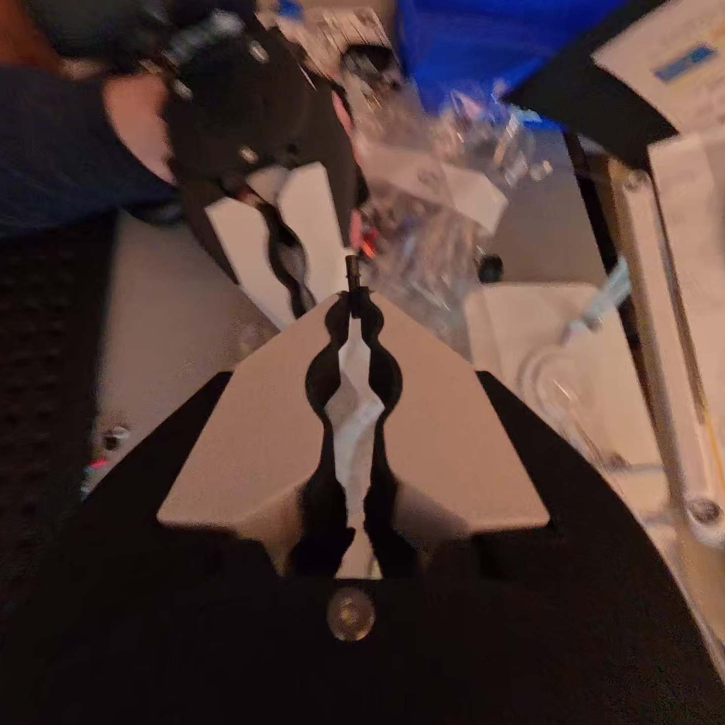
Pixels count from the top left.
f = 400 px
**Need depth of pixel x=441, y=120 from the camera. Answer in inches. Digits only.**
15.4

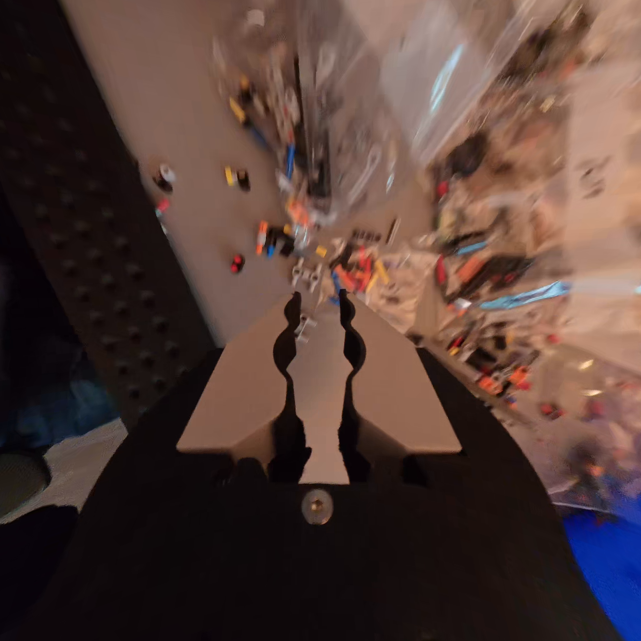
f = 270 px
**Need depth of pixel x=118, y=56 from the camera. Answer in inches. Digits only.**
8.3

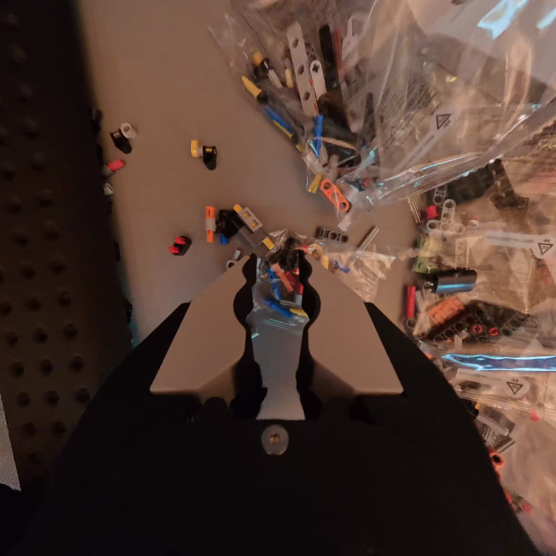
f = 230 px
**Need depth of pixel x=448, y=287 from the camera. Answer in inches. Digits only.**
6.1

